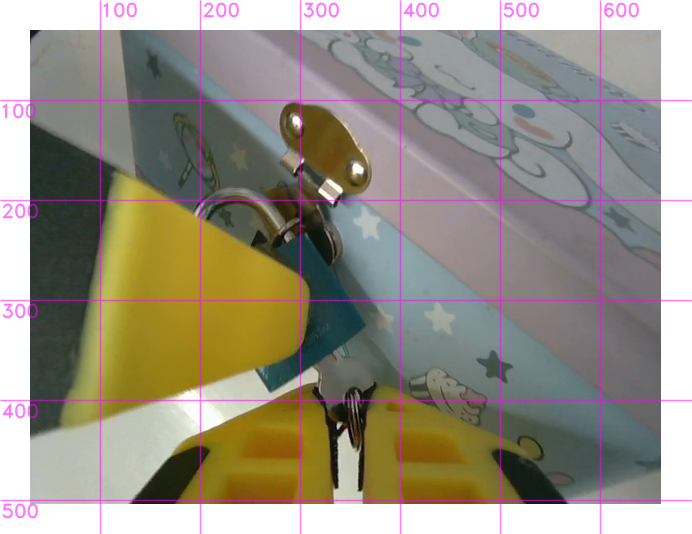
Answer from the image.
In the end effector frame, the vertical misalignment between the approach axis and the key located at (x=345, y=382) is 0.009m up.
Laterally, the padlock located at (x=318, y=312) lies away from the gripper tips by 0.007m left.
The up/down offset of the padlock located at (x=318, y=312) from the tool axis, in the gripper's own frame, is 0.026m up.
